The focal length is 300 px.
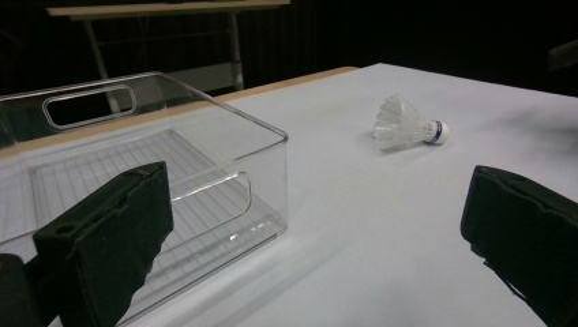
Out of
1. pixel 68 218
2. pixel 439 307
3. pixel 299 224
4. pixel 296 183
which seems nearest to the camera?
pixel 68 218

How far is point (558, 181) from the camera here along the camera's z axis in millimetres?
277

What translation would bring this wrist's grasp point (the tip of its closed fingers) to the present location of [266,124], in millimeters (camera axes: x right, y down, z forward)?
(-25, -34, 90)

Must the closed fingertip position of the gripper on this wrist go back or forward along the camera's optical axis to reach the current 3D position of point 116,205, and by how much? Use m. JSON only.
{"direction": "back", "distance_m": 0.047}

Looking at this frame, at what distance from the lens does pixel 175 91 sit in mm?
326

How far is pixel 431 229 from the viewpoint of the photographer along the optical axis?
22.5 cm

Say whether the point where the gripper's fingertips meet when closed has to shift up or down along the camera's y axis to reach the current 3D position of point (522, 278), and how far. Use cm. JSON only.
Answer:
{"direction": "down", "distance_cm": 2.0}

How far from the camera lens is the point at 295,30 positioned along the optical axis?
2.062 m

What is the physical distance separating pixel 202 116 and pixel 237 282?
0.167 m

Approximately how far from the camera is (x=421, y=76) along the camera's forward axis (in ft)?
1.981

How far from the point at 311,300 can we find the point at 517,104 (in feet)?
1.573

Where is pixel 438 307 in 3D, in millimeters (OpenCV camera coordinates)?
(86, 83, 170)

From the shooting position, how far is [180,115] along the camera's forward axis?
1.111 ft

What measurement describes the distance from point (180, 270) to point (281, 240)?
7.2cm

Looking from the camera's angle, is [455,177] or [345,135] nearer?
[455,177]

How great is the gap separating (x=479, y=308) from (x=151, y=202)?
0.187 m

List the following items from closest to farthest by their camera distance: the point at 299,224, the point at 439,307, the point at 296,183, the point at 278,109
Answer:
1. the point at 439,307
2. the point at 299,224
3. the point at 296,183
4. the point at 278,109

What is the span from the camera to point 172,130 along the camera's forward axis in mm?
385

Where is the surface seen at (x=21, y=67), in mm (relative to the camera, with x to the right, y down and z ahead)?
(-1472, -530, 1615)

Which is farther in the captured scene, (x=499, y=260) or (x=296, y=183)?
(x=296, y=183)

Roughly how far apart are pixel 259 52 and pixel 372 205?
199.1 cm

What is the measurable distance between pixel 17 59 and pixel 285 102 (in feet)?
6.302

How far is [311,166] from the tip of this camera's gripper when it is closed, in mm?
196

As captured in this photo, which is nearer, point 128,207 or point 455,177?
point 128,207

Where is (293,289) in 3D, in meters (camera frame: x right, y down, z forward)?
(0.003, 0.078, 0.182)

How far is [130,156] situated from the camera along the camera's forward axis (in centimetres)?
33.4

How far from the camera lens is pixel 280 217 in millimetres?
216
